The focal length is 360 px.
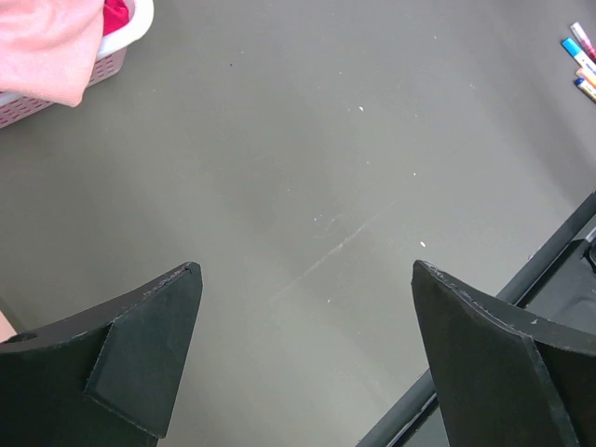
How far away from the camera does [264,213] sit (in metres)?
0.406

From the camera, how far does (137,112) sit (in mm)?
383

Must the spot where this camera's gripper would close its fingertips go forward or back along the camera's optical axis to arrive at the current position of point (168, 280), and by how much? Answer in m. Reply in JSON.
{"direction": "back", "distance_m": 0.029}

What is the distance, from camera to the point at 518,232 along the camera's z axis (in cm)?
50.3

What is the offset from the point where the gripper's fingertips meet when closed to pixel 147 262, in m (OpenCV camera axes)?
(-0.158, 0.019, 0.217)

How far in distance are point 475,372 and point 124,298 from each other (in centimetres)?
9.7

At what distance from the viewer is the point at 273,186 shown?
41.3 centimetres

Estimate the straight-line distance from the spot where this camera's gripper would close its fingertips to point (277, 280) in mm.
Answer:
256

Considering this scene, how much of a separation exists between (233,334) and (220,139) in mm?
212

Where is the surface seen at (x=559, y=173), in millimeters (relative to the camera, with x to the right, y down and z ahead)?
(385, -76, 540)

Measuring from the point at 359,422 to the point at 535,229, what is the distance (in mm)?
360

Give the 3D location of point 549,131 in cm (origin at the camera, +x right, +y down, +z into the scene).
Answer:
(37.5, -14.0, 54.6)

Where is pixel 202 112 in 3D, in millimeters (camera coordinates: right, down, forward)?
(-111, -124, 402)

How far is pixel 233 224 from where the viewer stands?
395 mm

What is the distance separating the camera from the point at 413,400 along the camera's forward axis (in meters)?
0.427

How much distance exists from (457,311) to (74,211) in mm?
369

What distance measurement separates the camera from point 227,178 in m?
0.400

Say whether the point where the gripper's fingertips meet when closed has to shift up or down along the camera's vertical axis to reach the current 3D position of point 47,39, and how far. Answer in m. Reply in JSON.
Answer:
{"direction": "up", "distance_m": 0.144}

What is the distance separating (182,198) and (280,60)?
204 mm

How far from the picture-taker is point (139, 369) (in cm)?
9.5

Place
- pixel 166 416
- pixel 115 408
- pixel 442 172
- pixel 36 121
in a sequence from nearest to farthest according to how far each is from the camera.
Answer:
1. pixel 115 408
2. pixel 166 416
3. pixel 36 121
4. pixel 442 172

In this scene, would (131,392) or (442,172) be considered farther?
(442,172)

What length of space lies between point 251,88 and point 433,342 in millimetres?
374

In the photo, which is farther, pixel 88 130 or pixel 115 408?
pixel 88 130

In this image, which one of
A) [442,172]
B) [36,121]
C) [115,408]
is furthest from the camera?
[442,172]

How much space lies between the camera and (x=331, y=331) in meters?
0.409
